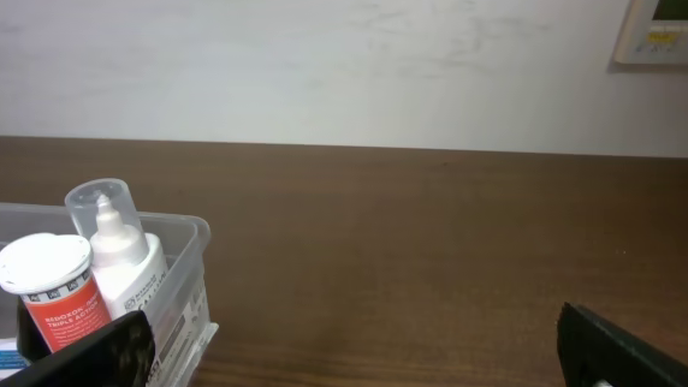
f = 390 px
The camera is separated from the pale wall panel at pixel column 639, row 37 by 0.515 m.
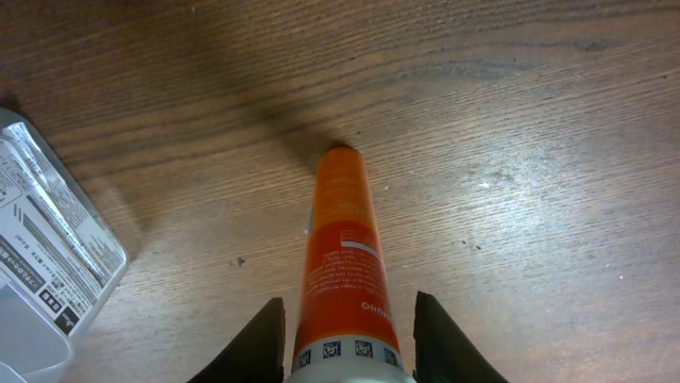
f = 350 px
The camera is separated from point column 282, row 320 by 0.089 m.
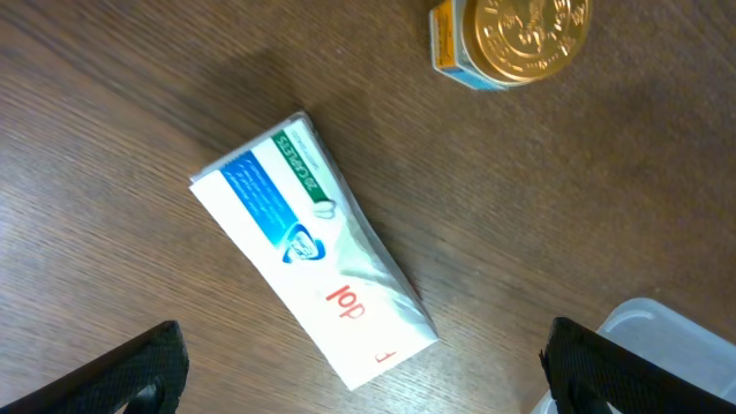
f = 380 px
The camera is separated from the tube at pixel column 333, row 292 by 0.156 m.
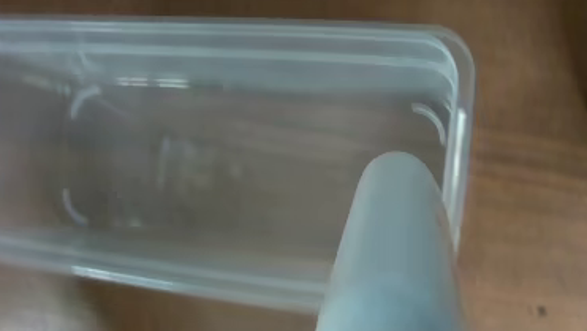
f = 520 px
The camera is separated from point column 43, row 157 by 0.430 m.
